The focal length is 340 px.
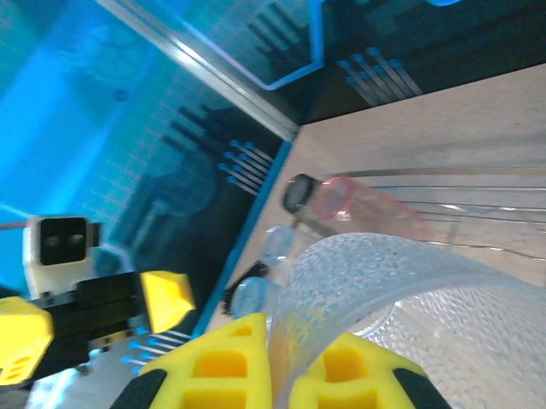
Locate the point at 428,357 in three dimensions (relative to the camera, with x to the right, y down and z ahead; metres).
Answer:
(0.051, 0.050, 0.110)

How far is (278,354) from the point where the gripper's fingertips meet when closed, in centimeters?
2.3

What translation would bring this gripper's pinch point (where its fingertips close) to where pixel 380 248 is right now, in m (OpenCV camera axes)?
(0.024, -0.025, -0.013)

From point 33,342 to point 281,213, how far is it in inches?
24.98

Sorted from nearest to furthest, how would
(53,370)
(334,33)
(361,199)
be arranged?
(53,370) < (361,199) < (334,33)

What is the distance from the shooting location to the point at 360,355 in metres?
0.068

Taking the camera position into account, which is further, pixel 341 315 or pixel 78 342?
pixel 78 342

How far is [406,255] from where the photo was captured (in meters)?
0.073

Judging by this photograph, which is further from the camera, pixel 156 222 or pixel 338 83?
pixel 156 222

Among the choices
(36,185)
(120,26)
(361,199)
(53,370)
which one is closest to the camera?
(53,370)

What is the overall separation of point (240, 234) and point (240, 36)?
50.2cm

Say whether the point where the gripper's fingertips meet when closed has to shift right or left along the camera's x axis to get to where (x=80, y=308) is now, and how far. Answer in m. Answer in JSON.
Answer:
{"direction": "left", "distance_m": 0.171}

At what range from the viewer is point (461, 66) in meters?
0.517

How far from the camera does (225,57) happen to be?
797 millimetres

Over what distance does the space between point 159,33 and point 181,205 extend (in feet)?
1.361

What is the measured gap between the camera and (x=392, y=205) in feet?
1.382

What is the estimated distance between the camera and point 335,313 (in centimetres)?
6.2

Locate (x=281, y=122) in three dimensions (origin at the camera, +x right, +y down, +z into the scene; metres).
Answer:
(0.022, -0.246, 0.958)

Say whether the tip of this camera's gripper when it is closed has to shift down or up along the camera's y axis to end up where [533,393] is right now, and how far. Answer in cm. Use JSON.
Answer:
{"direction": "down", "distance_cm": 2.0}

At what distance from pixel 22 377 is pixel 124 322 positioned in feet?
0.320

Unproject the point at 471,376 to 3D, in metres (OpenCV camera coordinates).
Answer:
(0.061, 0.052, 0.102)

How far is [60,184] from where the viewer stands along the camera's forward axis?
2.346 feet

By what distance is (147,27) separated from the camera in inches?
30.17

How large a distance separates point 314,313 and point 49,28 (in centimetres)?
87.4

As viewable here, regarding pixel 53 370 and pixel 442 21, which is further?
pixel 442 21

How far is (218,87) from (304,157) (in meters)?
0.294

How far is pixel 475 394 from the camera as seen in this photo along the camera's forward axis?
101 mm
